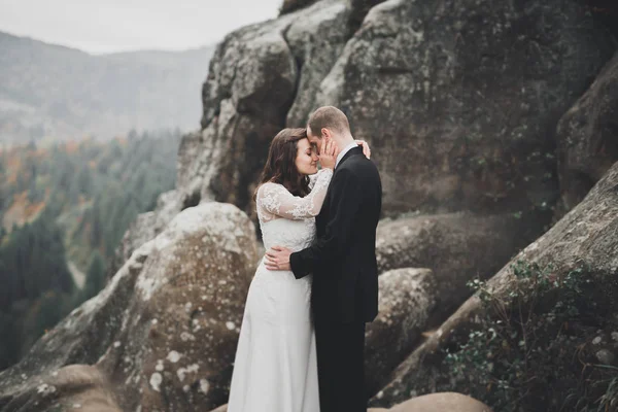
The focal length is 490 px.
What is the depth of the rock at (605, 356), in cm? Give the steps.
Edge pixels: (595, 356), (616, 356)
Physical size ≈ 16.9 cm
Size in the image = 616 − 595 = 21 px
Depth = focal length × physical size ÷ size in the image = 490 × 16.9 ÷ 21 = 394.3 cm
